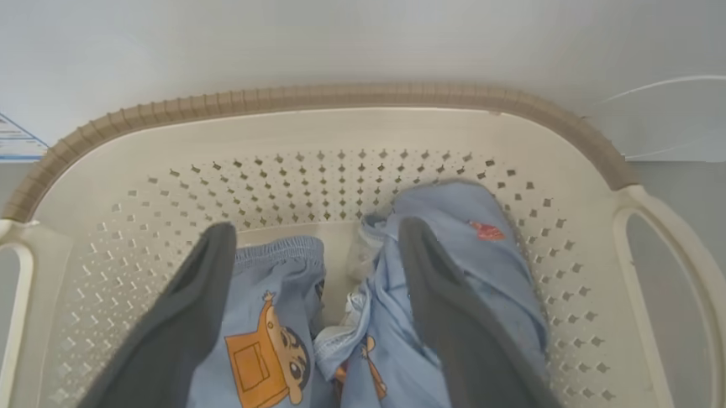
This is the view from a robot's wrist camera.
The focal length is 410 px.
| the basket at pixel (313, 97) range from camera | 21.3 cm |
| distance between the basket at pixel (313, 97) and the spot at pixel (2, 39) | 15.2 cm |
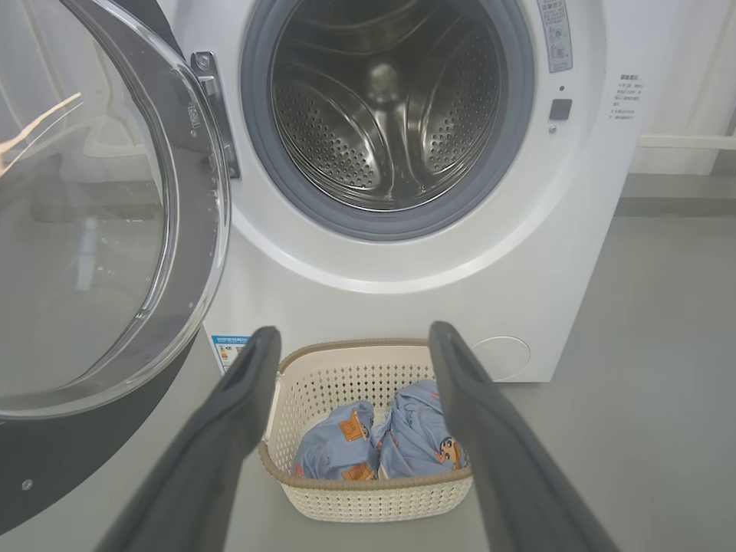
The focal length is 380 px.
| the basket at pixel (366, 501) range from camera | 40.5 cm |
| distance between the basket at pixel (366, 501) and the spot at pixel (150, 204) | 37.6 cm |
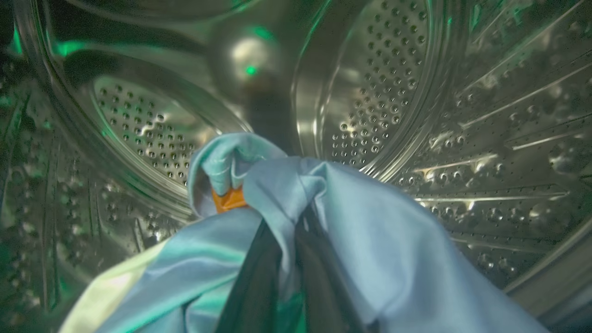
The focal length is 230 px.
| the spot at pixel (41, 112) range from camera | 25.2 cm |
